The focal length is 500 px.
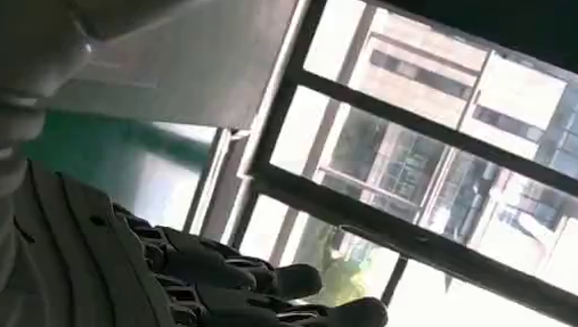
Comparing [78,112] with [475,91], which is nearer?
[78,112]

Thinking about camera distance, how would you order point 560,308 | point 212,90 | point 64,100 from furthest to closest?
point 560,308 → point 212,90 → point 64,100

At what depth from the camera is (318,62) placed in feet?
9.963

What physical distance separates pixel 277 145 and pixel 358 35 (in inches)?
32.55

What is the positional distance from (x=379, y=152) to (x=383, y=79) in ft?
1.415

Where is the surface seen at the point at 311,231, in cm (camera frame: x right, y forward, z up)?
(14.9, 311.8, -43.4)

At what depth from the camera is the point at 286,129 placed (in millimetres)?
3128

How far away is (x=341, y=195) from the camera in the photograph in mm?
3017

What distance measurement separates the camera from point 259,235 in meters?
3.248

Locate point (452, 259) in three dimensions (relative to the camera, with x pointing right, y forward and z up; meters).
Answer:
(0.975, 2.828, -0.573)

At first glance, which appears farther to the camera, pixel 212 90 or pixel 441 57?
pixel 441 57

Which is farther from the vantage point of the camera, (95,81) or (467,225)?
(467,225)

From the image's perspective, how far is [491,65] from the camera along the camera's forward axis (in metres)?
2.714

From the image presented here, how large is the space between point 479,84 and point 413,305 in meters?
1.391

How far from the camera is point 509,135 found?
2699 mm

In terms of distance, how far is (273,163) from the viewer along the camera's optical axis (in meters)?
3.169

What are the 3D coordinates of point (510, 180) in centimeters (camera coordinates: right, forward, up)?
(127.4, 270.1, -9.4)

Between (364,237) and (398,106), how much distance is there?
82.3cm

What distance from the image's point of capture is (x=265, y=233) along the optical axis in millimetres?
3231

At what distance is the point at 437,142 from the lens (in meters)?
2.825

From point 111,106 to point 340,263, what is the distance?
2.677m

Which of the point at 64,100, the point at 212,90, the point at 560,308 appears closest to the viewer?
the point at 64,100

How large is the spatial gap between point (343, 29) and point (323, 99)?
432mm
